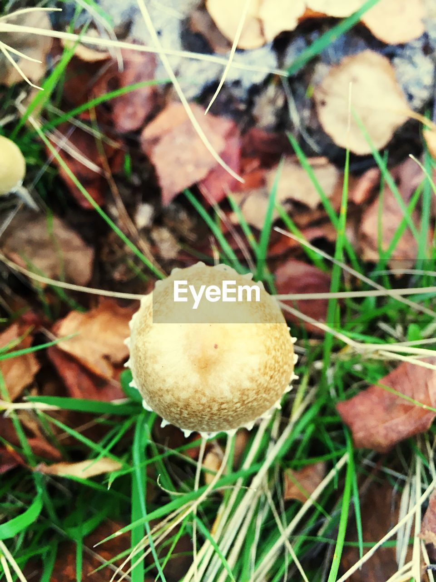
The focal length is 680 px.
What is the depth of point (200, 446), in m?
0.262
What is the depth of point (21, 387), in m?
0.263
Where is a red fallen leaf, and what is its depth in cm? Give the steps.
Pixel: (182, 147)
Edges: (163, 202), (203, 110)
Size in the image = sqrt((203 - 163)**2 + (202 - 110)**2) = 100 px
Physical size ~ 4.1 cm
Depth = focal length * physical size / size in the image = 680 * 4.1 / 100 = 27.9 cm
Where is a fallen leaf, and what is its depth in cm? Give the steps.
Pixel: (288, 190)
Edges: (232, 217), (338, 170)
Size in the image = sqrt((338 - 232)**2 + (217 - 170)**2) = 116 px
Physical size ~ 4.8 cm
Depth = focal length * physical size / size in the image = 680 * 4.8 / 116 = 28.1 cm
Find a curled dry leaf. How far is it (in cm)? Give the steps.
Pixel: (364, 102)
Edges: (356, 153), (367, 51)
Size in the image = sqrt((367 - 356)**2 + (153 - 51)**2) = 103 px
Physical size ~ 4.1 cm
Depth = focal length * physical size / size in the image = 680 * 4.1 / 103 = 27.1 cm
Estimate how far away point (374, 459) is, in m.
0.261
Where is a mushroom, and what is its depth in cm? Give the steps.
Pixel: (210, 351)
Edges: (154, 289), (268, 413)
Size in the image = sqrt((268 - 154)**2 + (413 - 289)**2) = 168 px
Physical size ~ 5.2 cm
Depth = focal length * physical size / size in the image = 680 * 5.2 / 168 = 21.0 cm
